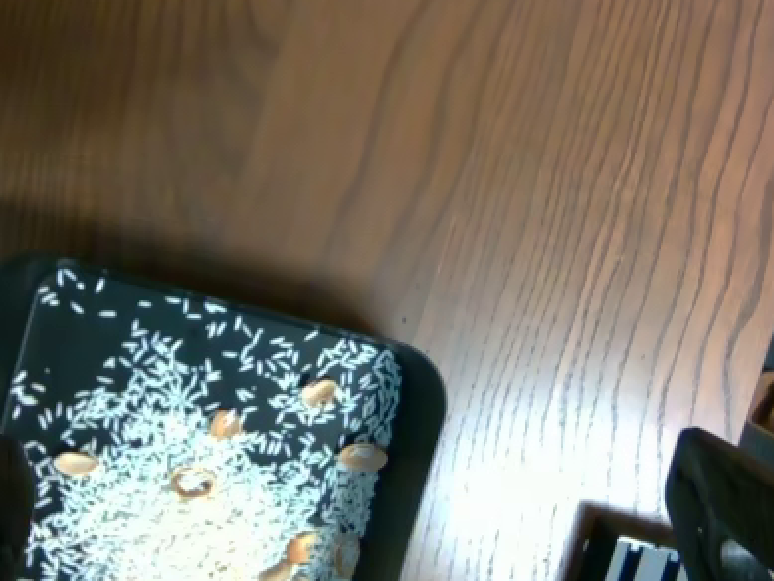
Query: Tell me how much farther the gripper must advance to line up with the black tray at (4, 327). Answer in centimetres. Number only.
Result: 16.6
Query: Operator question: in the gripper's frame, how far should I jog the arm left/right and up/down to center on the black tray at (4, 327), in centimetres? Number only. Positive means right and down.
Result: -14.4, 7.3
